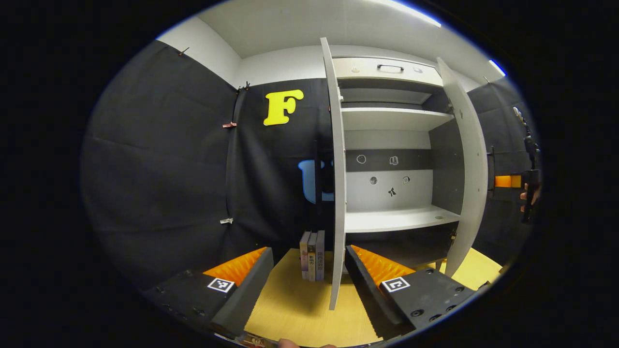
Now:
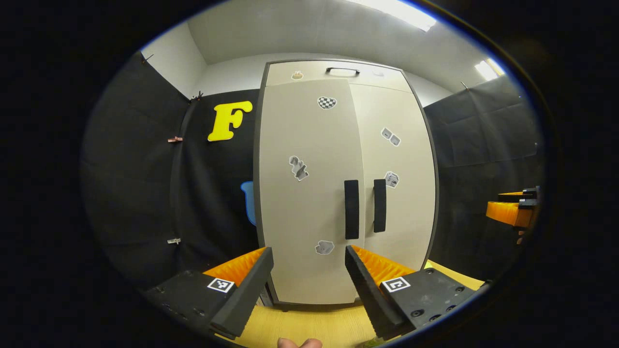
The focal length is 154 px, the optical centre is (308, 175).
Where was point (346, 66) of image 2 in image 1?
[393, 63]
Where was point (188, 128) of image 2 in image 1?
[241, 114]
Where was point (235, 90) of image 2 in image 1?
[282, 80]
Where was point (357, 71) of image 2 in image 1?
[401, 68]
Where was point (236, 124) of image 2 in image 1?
[290, 110]
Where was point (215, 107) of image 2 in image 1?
[267, 95]
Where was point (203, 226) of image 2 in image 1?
[258, 205]
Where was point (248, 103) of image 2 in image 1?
[299, 92]
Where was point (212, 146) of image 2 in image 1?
[267, 130]
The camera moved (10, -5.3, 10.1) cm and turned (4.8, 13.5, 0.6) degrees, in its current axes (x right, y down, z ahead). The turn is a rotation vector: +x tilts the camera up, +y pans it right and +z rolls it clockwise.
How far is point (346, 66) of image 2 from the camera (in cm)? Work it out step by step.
In image 1: (393, 63)
Lens distortion: too large to triangulate
Estimated depth: about 42.3 cm
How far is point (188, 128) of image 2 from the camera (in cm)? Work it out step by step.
In image 1: (241, 114)
Lens distortion: too large to triangulate
Estimated depth: about 76.6 cm
